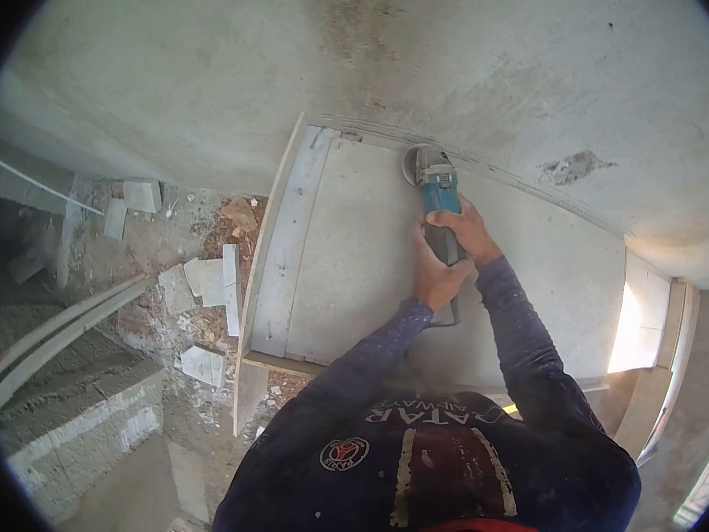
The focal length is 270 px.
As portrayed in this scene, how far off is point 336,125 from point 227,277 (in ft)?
3.677

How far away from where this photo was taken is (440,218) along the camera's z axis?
402 mm

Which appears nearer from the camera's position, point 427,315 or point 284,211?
point 427,315

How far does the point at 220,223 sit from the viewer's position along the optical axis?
1386mm

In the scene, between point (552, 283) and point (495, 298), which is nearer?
point (495, 298)

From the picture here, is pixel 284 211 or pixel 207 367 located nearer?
pixel 284 211

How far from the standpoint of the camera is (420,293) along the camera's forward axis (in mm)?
411

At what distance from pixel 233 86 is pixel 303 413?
561 mm

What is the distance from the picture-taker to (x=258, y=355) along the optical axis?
1.613ft

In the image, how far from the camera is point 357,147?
0.514m

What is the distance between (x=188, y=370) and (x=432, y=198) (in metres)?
1.595

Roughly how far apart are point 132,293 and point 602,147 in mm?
1938

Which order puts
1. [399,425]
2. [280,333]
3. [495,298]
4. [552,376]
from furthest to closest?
[280,333] → [495,298] → [552,376] → [399,425]

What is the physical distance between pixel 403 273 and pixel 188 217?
4.684 feet

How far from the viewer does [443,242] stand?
0.422 m

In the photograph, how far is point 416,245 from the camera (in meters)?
0.444

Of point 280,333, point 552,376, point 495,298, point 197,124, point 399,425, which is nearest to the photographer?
point 399,425

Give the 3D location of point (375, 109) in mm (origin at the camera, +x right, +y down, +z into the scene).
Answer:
(33, -280, 431)

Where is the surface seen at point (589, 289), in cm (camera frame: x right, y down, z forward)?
(62.9, 6.9, 52.4)

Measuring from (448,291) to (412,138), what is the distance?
0.315 meters

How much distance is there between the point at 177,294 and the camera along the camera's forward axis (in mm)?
1286

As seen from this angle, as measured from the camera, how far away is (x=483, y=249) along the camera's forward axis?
39.7cm

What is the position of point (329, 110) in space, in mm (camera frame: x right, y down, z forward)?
(-53, -298, 462)
